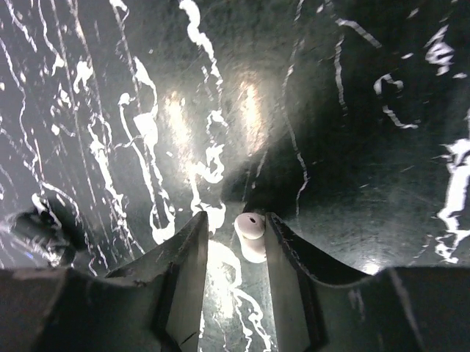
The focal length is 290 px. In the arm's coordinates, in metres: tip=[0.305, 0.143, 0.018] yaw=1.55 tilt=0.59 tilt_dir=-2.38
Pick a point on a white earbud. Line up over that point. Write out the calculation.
White earbud: pixel (248, 223)
Spot straight below the gripper: (241, 208)
Offset right in the picture ≈ 0.006 m
Offset up in the picture ≈ -0.006 m
Picture right, in the arm's axes = (cos(yaw), sin(yaw)) = (cos(1.55), sin(1.55)) = (0.021, 1.000)
Picture up, in the arm's axes = (-sin(yaw), cos(yaw)) = (-1.000, 0.021)
Move = offset right × picture right + offset up × picture up = 0.006 × (0.021, 1.000) + (-0.006) × (-1.000, 0.021) = (0.006, 0.006) m
New position = tip + move = (0.305, 0.143) + (0.006, 0.006) = (0.311, 0.149) m
Length of the move = √(0.006² + 0.006²) = 0.008 m
Lined up already (within 0.02 m)? 0.008 < 0.02, so yes
